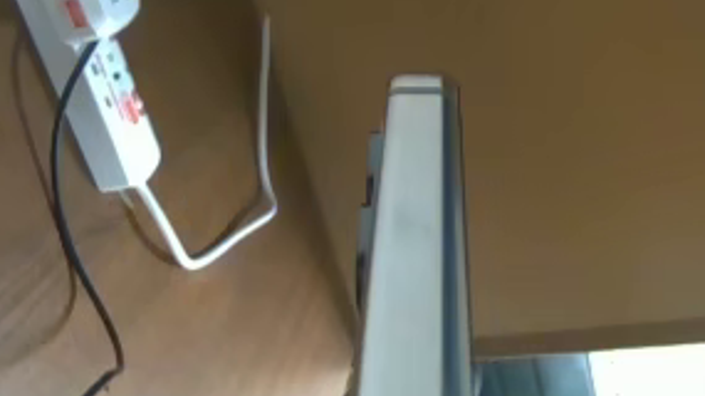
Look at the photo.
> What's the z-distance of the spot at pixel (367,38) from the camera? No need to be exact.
about 89 centimetres
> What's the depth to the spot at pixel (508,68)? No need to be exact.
about 86 centimetres
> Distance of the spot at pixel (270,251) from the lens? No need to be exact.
about 82 centimetres
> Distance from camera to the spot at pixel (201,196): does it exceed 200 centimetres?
nope
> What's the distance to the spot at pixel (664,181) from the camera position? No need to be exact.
about 86 centimetres
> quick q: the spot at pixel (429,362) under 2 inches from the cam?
nope
